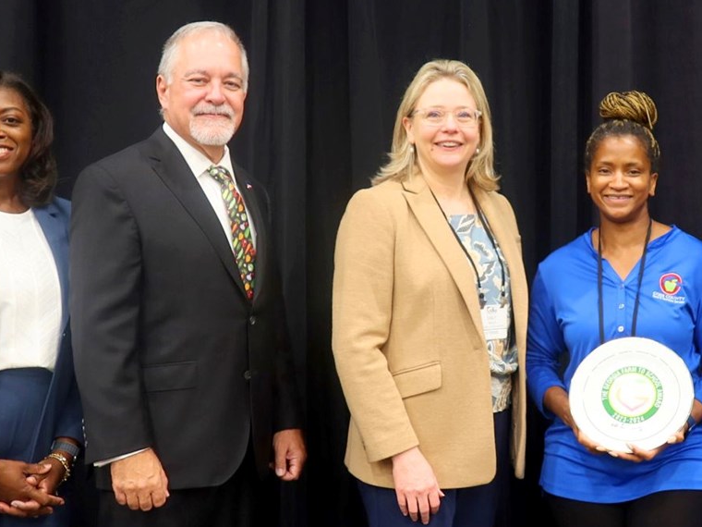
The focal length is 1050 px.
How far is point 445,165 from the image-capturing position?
7.90 ft

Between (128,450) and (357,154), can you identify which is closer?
(128,450)

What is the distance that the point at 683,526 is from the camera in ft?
7.31

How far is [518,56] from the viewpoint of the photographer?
10.2ft

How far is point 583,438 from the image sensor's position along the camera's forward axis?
2240mm

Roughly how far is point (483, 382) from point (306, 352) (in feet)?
2.74

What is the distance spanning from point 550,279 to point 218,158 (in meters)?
0.83

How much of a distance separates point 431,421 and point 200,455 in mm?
499

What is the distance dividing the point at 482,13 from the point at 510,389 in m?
1.19

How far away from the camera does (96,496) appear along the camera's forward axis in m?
3.10

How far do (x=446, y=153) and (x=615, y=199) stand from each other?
41 cm

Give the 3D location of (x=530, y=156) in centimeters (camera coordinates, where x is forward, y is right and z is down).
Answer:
(310, 54, -32)

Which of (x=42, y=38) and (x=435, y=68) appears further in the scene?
(x=42, y=38)

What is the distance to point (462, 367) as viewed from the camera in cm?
230

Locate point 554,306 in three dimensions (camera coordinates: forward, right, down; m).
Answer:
(2.46, 0.48, 0.10)

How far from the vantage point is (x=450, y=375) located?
2.30 metres

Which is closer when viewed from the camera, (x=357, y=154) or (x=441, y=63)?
(x=441, y=63)

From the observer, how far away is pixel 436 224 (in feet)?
7.74

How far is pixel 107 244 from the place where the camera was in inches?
88.5

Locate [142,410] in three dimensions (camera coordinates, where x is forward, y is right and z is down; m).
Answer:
(2.23, -0.43, 0.30)

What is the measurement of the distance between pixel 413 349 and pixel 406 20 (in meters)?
1.23
